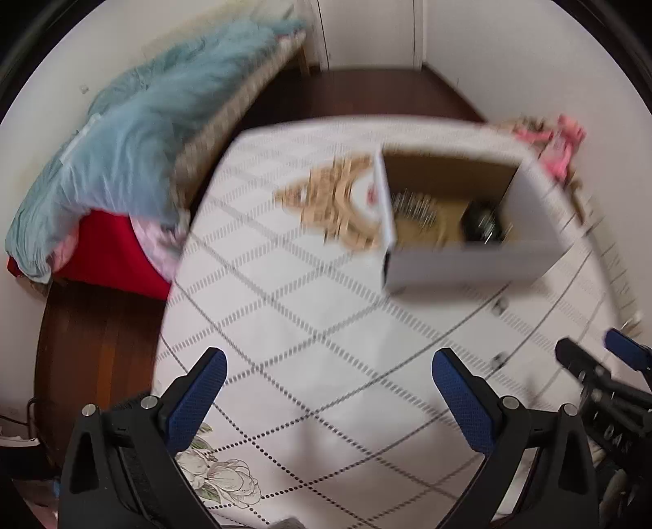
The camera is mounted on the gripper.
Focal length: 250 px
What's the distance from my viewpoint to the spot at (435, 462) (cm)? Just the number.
14.9

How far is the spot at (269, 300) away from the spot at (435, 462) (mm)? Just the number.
213

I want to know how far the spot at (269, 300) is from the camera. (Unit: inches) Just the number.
9.3

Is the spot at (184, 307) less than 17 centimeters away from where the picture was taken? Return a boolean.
False

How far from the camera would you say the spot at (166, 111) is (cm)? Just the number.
31.5

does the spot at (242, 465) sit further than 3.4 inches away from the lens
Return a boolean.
True

